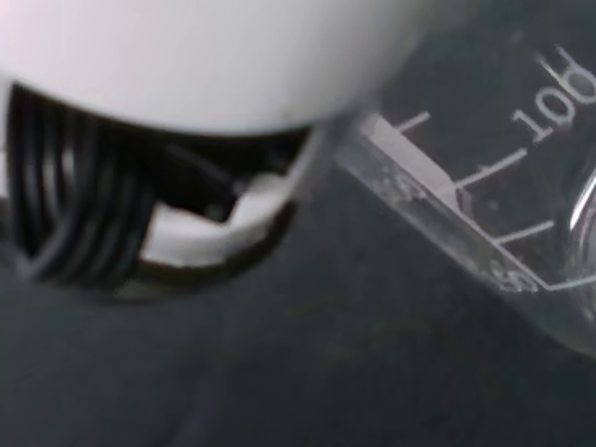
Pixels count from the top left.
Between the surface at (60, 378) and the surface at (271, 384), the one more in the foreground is the surface at (271, 384).
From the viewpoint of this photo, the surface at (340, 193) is 227 mm away.
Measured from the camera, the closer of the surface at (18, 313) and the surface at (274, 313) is the surface at (274, 313).
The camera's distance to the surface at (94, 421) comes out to 231 mm.
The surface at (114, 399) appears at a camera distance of 232 mm.
